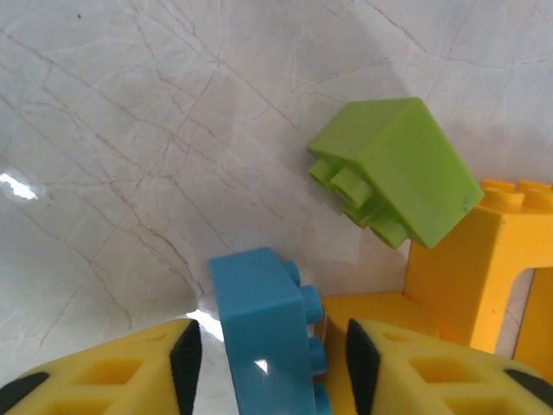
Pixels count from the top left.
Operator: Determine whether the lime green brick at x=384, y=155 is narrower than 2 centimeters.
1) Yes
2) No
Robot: 2) No
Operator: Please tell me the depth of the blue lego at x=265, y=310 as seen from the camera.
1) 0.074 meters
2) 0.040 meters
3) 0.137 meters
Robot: 1) 0.074 meters
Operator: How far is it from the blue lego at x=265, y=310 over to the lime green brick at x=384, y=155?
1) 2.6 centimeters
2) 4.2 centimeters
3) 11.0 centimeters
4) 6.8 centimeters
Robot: 2) 4.2 centimeters
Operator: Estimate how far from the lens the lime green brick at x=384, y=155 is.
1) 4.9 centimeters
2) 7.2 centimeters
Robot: 2) 7.2 centimeters
